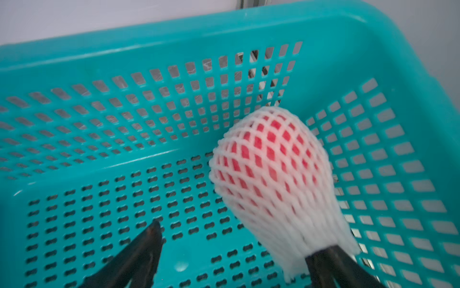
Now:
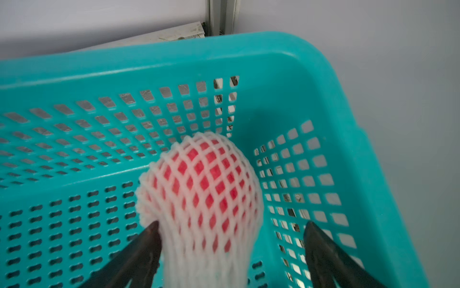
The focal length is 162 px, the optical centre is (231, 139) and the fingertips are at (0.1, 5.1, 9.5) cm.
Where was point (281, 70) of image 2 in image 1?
[343, 34]
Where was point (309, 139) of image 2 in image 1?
[372, 97]
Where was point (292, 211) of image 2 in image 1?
[349, 174]
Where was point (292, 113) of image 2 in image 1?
[352, 76]
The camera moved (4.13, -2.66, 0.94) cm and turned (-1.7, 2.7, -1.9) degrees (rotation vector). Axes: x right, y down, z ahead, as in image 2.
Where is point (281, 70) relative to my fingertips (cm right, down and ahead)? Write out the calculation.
In image 1: (343, 34)
Lens distortion: small
Corrected for the turn = (343, 34) rotated by (1.7, -2.7, 1.9) degrees = (337, 34)
Disparity in x = 337 - 281 = 56 px
Pixels from centre = 337 - 231 = 106 px
Depth = (focal length * move right - pixels from centre * move ahead) / disparity = (162 * 4.13 - 106 * 0.94) / 56 = (669.06 - 99.64) / 56 = 569.42 / 56 = 10.2 cm
Right of the camera ≈ 3.2 cm
Down from the camera ≈ -4.1 cm
From the fingertips = (right, down, depth) - fingertips = (3.2, -4.1, 10.2) - (0.1, 5.1, 9.5) = (3.1, -9.2, 0.7) cm
If I closed now, would that point be between the fingertips? no
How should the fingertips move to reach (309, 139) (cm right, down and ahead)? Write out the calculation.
In image 1: (372, 97)
Lens distortion: small
Corrected for the turn = (372, 97) rotated by (1.7, -2.7, 1.9) degrees = (361, 98)
Disparity in x = 361 - 309 = 52 px
Pixels from centre = 361 - 231 = 130 px
Depth = (focal length * move right - pixels from centre * move ahead) / disparity = (162 * 4.13 - 130 * 0.94) / 52 = (669.06 - 122.2) / 52 = 546.86 / 52 = 10.5 cm
Right of the camera = (x - centre x) * depth / focal length = (309 - 231) * 10.5 / 162 = 5.1 cm
Down from the camera = (y - centre y) * depth / focal length = (139 - 139) * 10.5 / 162 = 0.0 cm
From the fingertips = (right, down, depth) - fingertips = (5.1, 0.0, 10.5) - (0.1, 5.1, 9.5) = (5.0, -5.1, 1.0) cm
If I closed now, would that point be between the fingertips? no
